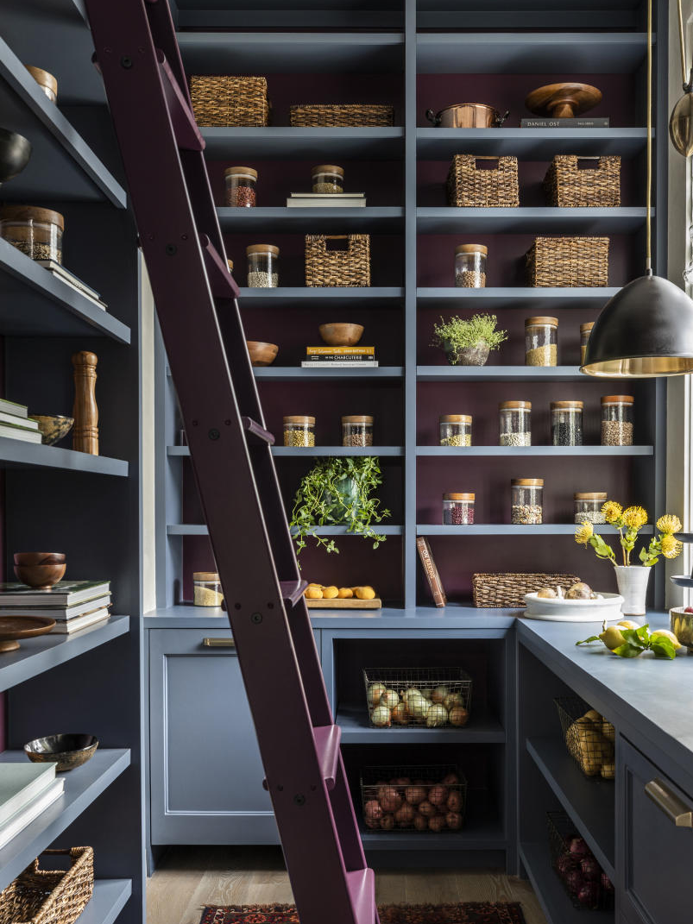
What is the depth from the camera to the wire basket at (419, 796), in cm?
308.6
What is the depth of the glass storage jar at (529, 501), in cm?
334.2
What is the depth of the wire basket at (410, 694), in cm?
310.4
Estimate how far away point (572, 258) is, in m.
3.33
